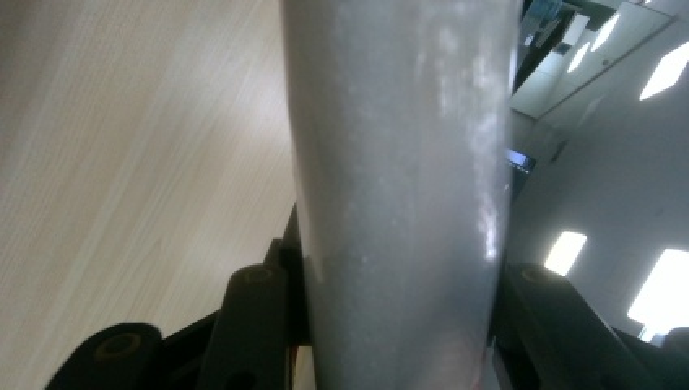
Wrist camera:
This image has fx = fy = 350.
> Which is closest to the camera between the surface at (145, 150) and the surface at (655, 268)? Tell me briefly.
Should be the surface at (145, 150).
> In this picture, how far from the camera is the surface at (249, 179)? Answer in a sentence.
It's roughly 36.4 cm from the lens.
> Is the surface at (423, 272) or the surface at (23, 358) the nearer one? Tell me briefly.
The surface at (423, 272), it seems.
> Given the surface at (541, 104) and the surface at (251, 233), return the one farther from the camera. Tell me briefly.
the surface at (541, 104)
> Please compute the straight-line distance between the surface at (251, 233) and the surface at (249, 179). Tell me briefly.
Just about 10.7 cm.
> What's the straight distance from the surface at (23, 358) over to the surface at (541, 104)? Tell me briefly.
roughly 441.1 cm
